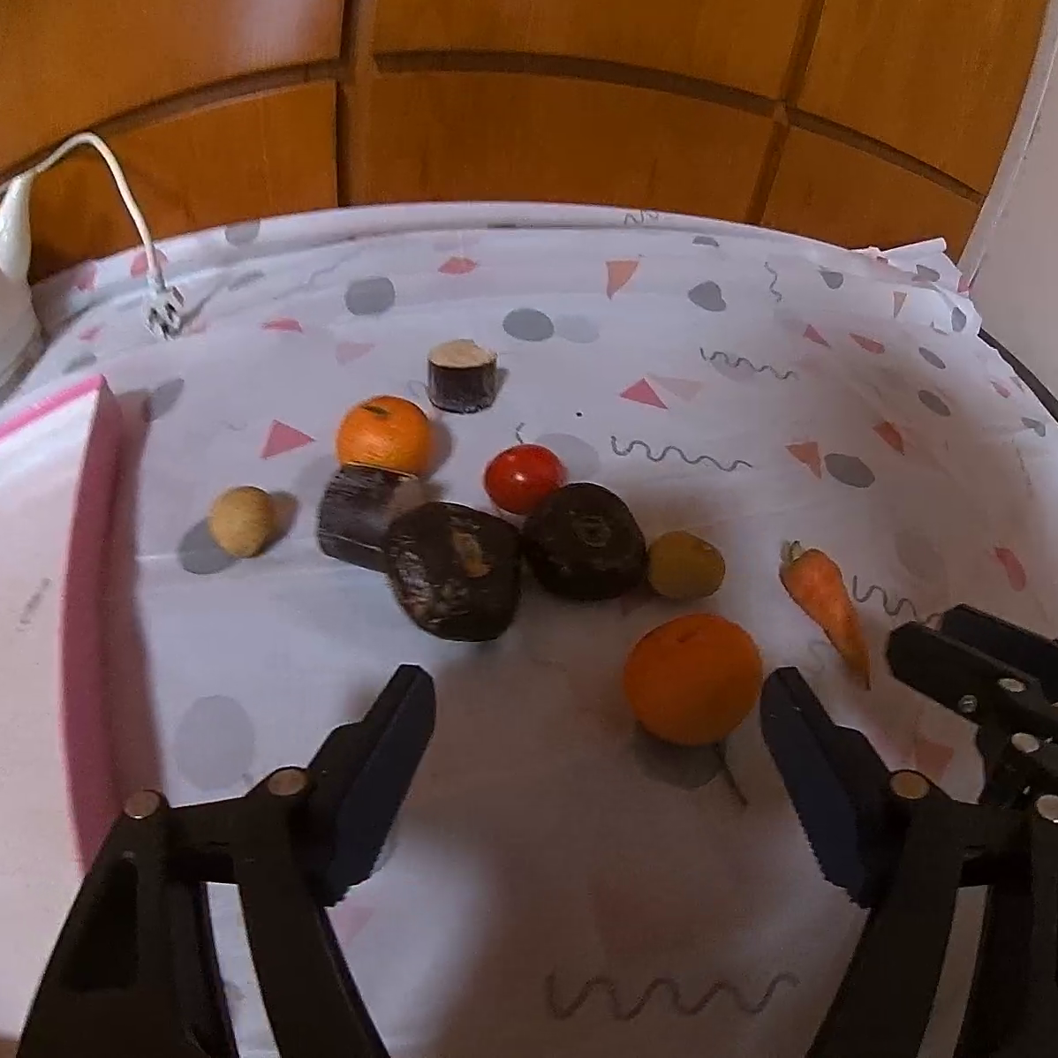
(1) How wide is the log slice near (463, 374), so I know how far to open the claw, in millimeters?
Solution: About 36 mm across.
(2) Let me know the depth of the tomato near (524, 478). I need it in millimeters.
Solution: 203 mm, roughly.
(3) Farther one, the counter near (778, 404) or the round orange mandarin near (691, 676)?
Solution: The counter.
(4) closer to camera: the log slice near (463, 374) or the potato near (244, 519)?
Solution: It looks like the potato is nearer.
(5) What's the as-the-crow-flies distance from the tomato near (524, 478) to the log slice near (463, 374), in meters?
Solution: Just about 0.072 m.
